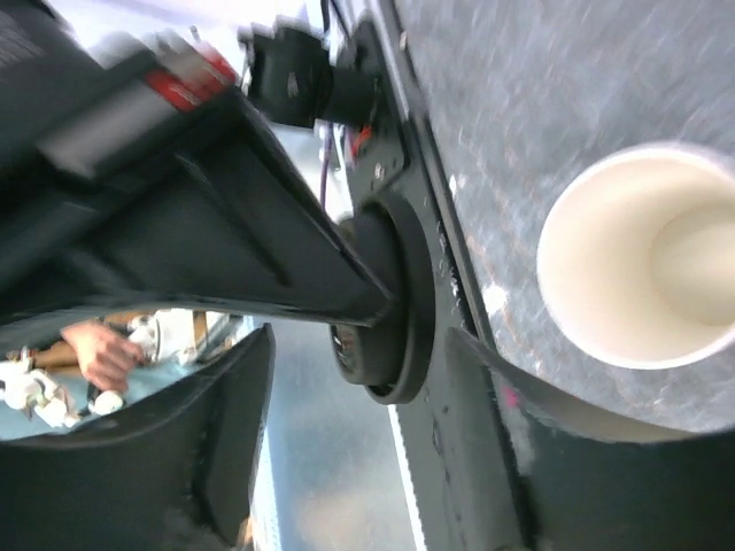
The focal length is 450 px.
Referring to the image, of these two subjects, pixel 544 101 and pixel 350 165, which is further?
pixel 350 165

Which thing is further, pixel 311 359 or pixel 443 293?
pixel 311 359

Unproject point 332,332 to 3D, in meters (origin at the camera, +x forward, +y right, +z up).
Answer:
(0.211, -0.016, -0.026)

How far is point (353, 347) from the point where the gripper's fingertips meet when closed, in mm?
28

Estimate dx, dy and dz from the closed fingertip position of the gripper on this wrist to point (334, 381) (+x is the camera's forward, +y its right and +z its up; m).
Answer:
(0.398, -0.036, -0.107)

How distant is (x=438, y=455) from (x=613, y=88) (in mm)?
314

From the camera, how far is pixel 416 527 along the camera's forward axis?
0.420 m

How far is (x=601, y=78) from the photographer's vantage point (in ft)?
0.934

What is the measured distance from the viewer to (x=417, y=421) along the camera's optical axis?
422 millimetres

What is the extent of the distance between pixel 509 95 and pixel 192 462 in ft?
1.132

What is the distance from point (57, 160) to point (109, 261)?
0.029 metres

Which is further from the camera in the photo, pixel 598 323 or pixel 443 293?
pixel 443 293

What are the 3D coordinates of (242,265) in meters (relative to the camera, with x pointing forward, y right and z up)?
(0.139, -0.038, 0.003)

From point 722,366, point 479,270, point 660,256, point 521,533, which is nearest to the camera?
point 521,533

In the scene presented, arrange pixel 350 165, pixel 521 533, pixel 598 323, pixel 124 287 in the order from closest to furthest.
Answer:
1. pixel 521 533
2. pixel 124 287
3. pixel 598 323
4. pixel 350 165

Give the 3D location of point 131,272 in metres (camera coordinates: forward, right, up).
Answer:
(0.125, -0.066, 0.001)

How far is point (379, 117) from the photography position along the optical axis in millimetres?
467

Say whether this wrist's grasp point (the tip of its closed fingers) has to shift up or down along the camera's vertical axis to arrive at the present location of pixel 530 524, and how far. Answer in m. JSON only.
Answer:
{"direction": "down", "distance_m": 0.023}

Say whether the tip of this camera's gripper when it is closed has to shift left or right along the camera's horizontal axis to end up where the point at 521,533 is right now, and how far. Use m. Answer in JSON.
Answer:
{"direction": "right", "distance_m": 0.031}

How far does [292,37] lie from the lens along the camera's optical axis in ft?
1.266

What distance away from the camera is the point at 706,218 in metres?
0.237

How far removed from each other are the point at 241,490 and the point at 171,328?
0.988m

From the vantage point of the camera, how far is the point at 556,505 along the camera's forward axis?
0.222ft

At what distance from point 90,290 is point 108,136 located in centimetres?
4.0

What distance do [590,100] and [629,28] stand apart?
0.044 meters

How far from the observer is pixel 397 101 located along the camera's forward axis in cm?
44.9

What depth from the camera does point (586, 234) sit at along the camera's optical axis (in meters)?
0.216
